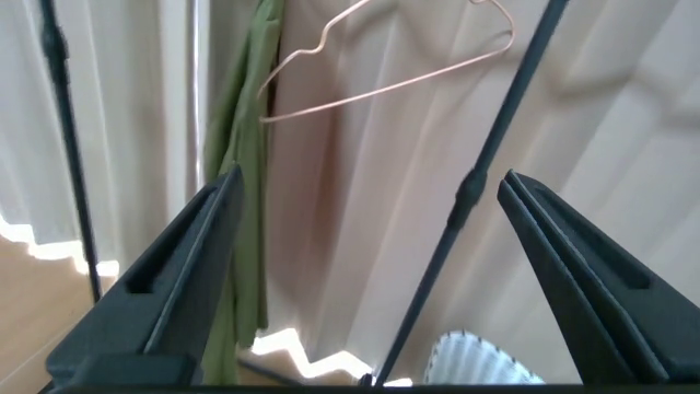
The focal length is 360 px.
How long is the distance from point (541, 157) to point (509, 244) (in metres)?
0.210

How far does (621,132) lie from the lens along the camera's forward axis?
2.095 feet

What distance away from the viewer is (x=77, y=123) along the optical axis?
79.5 cm

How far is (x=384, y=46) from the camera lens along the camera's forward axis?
0.620 meters

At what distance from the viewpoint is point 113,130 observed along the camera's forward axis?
0.807 metres

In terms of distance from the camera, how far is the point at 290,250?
933 millimetres

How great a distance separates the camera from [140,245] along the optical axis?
101.4cm

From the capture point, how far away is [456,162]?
0.717 meters

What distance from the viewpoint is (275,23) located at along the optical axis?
37.4cm

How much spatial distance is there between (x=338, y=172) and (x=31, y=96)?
695mm

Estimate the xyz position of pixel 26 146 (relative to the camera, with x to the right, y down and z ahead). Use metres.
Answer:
(-0.775, -0.128, 0.859)

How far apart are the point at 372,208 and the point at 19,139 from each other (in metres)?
0.863

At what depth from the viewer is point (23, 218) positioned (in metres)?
1.029

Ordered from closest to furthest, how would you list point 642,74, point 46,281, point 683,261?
point 642,74 → point 683,261 → point 46,281

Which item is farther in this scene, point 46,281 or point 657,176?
point 46,281

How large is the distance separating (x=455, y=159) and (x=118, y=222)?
2.890ft

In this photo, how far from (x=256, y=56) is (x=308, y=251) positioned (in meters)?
0.624

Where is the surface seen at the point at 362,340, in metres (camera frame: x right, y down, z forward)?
(0.047, 0.430, 1.081)

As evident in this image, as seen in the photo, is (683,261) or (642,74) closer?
(642,74)

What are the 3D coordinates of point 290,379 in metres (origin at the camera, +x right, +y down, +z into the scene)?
(-0.166, 0.529, 1.047)

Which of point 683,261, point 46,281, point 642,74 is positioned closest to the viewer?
point 642,74

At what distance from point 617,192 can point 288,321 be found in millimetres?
902

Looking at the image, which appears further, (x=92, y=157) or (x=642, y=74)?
(x=92, y=157)
